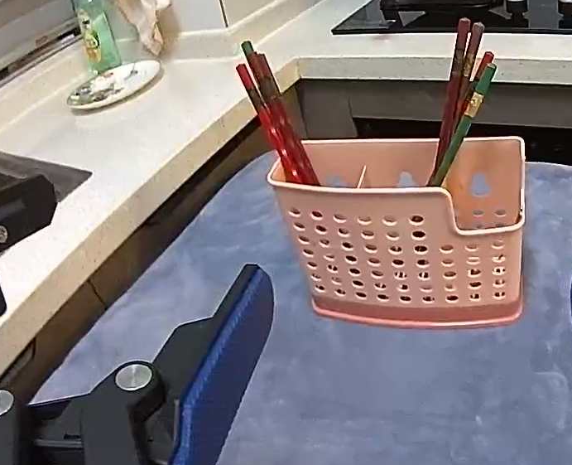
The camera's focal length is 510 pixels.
Q1. Depth to the spot at pixel [97, 214], please. Report lengths in m. Just the number.
A1. 0.594

Q2. Determine the distance from the spot at pixel [393, 369] to the spot at pixel [190, 376]. Report lengths in m. Just the number.
A2. 0.334

Q3. So how far away from us is the spot at pixel [393, 369] in this picture (m)? Just the number.
A3. 0.400

Q4. I'd like the distance from the camera to the spot at pixel [470, 70]. Report lengths in m. Just the number.
A4. 0.325

Q5. Depth comparison between the spot at pixel [339, 4] and the spot at pixel [433, 57]: which is farther?
A5. spot at pixel [339, 4]

Q6. camera to the spot at pixel [130, 253] distance pls
Report lengths in m. Just the number.
A6. 0.630

Q7. What's the distance from my viewpoint to the spot at pixel [190, 376] (m)? Just the number.
A7. 0.092

Q8. Measure the spot at pixel [433, 57] to the spot at pixel [470, 70], straight line. Report lengths in m. Just the number.
A8. 0.430

